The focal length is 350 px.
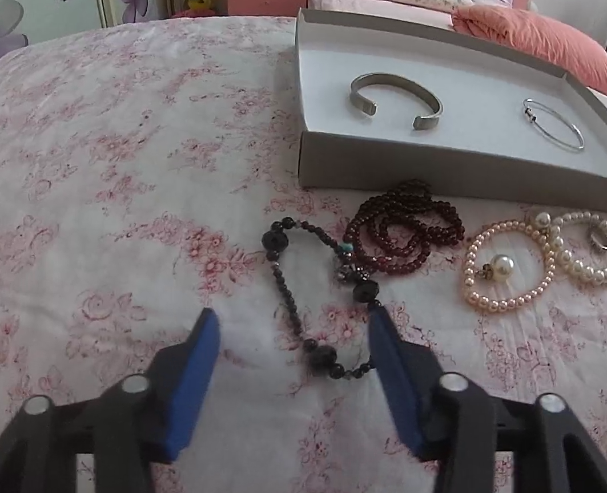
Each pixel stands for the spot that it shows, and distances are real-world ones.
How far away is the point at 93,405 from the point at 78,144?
18.7cm

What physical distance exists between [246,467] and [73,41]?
0.468 metres

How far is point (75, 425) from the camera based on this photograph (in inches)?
2.40

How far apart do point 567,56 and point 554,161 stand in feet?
3.851

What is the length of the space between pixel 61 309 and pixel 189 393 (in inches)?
3.46

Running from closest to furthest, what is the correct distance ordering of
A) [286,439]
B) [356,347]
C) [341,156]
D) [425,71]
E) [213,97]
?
[286,439] < [356,347] < [341,156] < [213,97] < [425,71]

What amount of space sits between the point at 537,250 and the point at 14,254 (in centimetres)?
28.2

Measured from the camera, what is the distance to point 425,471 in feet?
0.335

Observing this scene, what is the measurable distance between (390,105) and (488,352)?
0.582 feet

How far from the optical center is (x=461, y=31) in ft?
3.938

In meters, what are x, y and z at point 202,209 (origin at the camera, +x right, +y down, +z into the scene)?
(-0.049, -0.018, 0.164)

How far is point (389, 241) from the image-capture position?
15.9 cm

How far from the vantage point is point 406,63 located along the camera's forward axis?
28.0 cm

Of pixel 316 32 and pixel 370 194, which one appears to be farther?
pixel 316 32

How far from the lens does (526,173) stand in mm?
162

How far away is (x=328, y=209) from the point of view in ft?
0.557

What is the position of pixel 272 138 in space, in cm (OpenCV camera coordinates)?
(-1.8, -6.4, 20.0)

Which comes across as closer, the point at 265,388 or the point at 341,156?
the point at 265,388

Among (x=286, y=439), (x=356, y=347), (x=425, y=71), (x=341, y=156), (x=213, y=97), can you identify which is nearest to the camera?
(x=286, y=439)

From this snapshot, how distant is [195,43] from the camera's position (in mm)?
285

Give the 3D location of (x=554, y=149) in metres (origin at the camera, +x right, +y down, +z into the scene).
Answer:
(0.210, -0.078, 0.229)

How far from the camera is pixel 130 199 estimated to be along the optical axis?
0.164 metres

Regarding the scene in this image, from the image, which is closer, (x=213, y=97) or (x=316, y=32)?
(x=213, y=97)
